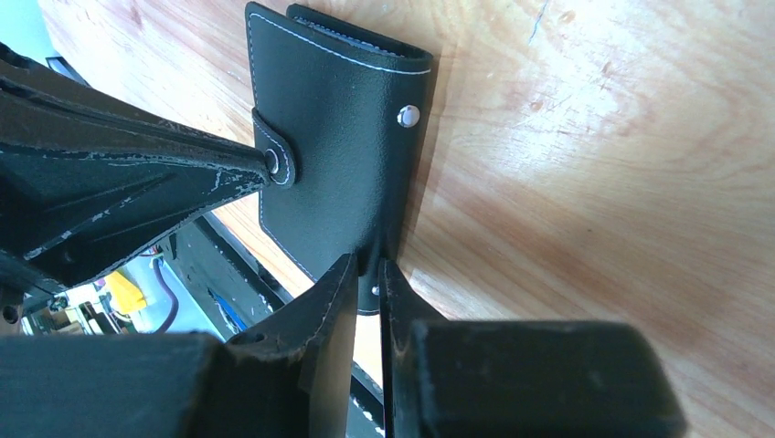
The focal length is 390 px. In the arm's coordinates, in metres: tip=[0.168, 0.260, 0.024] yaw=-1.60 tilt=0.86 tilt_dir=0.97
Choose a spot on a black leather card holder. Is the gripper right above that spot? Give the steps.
Black leather card holder: at (340, 78)
Where the gripper would land: (389, 252)
Offset right in the image ≈ -0.004 m
Offset up in the image ≈ 0.068 m
Image right, in the arm's axes = (cos(yaw), sin(yaw)) = (cos(-1.60), sin(-1.60)) = (-0.029, -1.000)
Image up, in the arm's axes = (-sin(yaw), cos(yaw)) = (1.000, -0.029)
Move = offset right × image right + offset up × image up = -0.004 × (-0.029, -1.000) + 0.068 × (1.000, -0.029) = (0.068, 0.002) m
Target = tip + move = (0.168, 0.260) + (0.068, 0.002) = (0.236, 0.262) m
Length of the move = √(0.068² + 0.002²) = 0.068 m
Lined up (within 0.02 m)? 0.068 ≥ 0.02, so no
